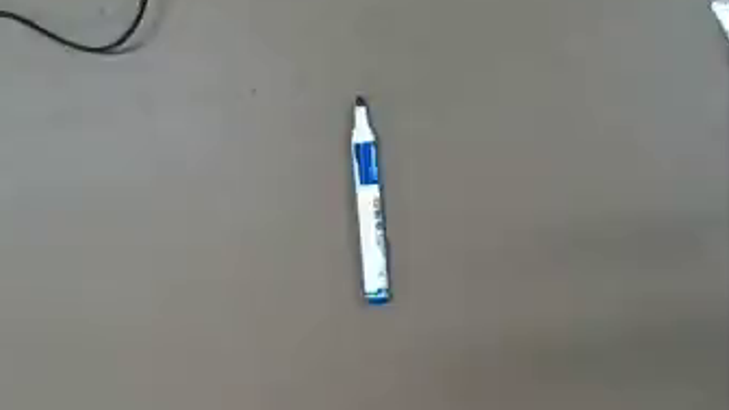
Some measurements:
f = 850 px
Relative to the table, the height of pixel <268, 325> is 0mm.
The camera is 570mm above the table.
